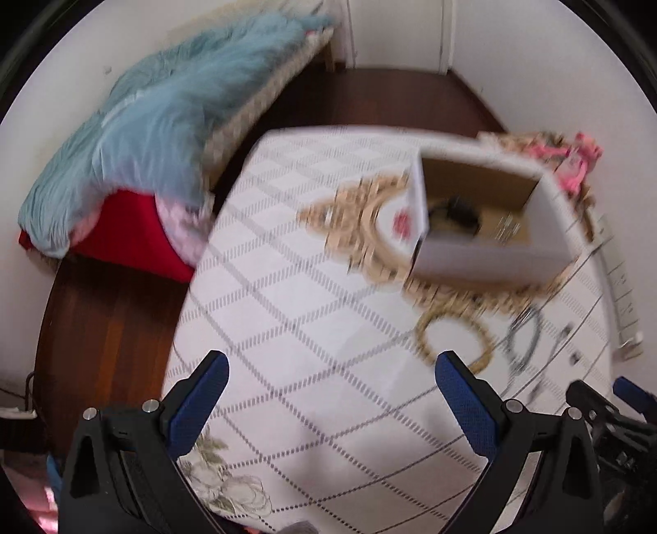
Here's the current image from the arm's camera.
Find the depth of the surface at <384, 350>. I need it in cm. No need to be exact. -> about 22cm
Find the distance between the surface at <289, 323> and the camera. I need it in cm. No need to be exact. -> about 25cm
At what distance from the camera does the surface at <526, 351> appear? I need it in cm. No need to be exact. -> about 20cm
